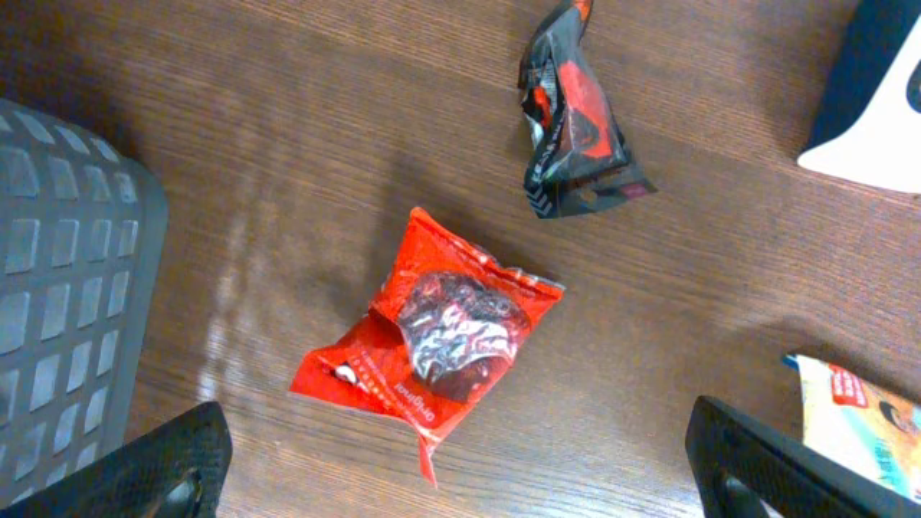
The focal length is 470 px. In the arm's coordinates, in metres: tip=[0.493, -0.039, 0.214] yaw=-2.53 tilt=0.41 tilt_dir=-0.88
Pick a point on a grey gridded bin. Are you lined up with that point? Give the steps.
Grey gridded bin: pixel (81, 199)
Where the gripper would land: (470, 301)
Gap right in the image ≈ -0.191 m
Gap up in the image ≈ 0.056 m
Image right, in the arm's axes = (cos(yaw), sin(yaw)) = (cos(-2.53), sin(-2.53)) = (-0.819, -0.574)
Image up, in the arm's axes = (-sin(yaw), cos(yaw)) = (0.574, -0.819)
Move = gap right * image right + gap up * image up = -0.191 * (-0.819, -0.574) + 0.056 * (0.574, -0.819) = (0.189, 0.064) m
New position = tip + move = (0.493, -0.039) + (0.189, 0.064) = (0.682, 0.025) m
Length of the move = sqrt(0.189^2 + 0.064^2) = 0.200 m
Lined up (within 0.02 m)? 0.200 >= 0.02, so no
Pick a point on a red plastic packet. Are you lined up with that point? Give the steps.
Red plastic packet: pixel (423, 354)
Where the gripper would land: (470, 301)
Gap right in the image ≈ -0.028 m
Gap up in the image ≈ -0.033 m
Image right, in the arm's axes = (cos(yaw), sin(yaw)) = (cos(-2.53), sin(-2.53)) = (-0.819, -0.574)
Image up, in the arm's axes = (-sin(yaw), cos(yaw)) = (0.574, -0.819)
Move = gap right * image right + gap up * image up = -0.028 * (-0.819, -0.574) + (-0.033) * (0.574, -0.819) = (0.004, 0.043) m
New position = tip + move = (0.493, -0.039) + (0.004, 0.043) = (0.497, 0.004) m
Length of the move = sqrt(0.004^2 + 0.043^2) = 0.043 m
Lined up (within 0.02 m)? 0.043 >= 0.02, so no
